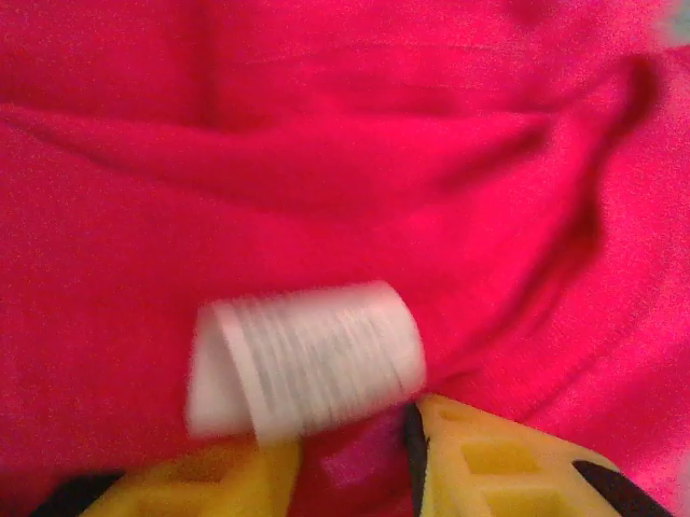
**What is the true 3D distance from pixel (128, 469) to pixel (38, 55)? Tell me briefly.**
It's about 7 cm.

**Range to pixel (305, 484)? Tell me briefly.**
That's 9 cm.

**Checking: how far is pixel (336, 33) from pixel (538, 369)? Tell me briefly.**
Approximately 9 cm.

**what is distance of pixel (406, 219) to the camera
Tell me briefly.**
It's roughly 9 cm from the lens.

